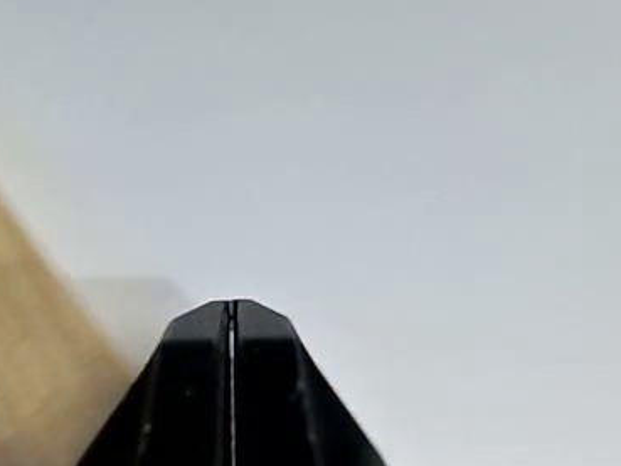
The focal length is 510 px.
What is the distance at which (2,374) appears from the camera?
0.089 m

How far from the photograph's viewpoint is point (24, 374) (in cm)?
9.0

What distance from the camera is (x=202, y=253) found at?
4.76 inches

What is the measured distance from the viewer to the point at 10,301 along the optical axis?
9.8cm

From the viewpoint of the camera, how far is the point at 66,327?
0.323 ft
